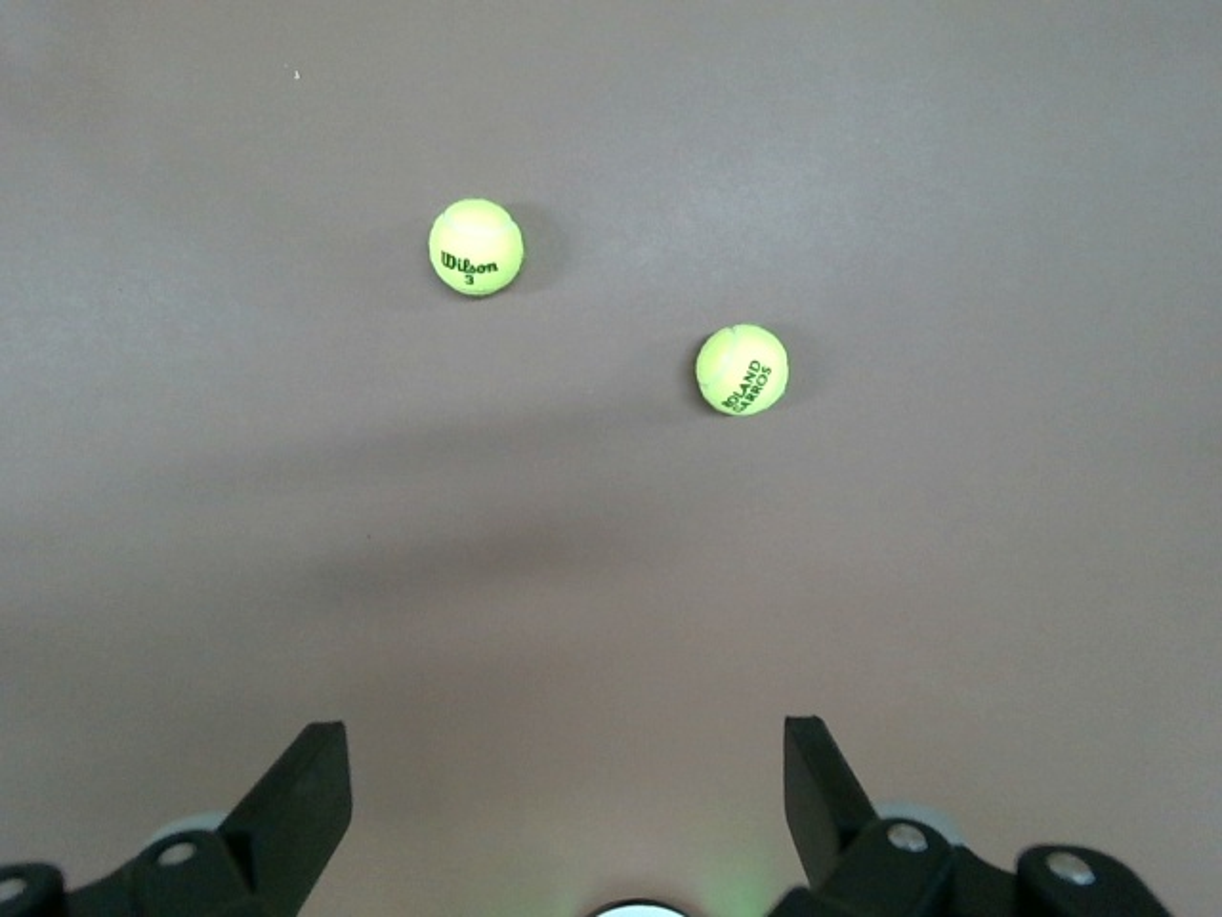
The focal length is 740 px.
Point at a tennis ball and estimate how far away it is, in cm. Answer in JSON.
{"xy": [478, 253], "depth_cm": 52.0}
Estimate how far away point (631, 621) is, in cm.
63.9
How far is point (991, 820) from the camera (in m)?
0.675
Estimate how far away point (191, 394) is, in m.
0.602
